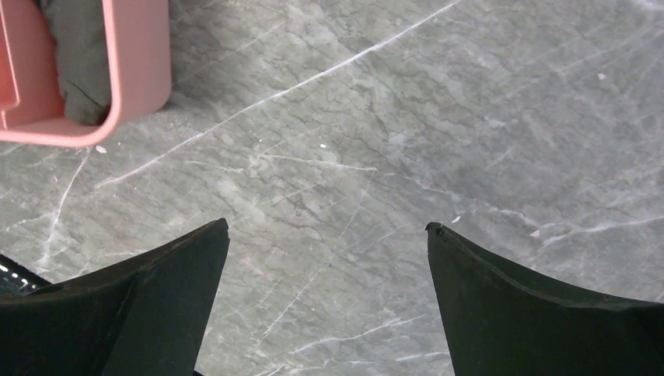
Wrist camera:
* **fingertip-to-pink tray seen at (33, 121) lateral offset:** left 17.4 cm
* **the pink tray camera range:** 19.8 cm
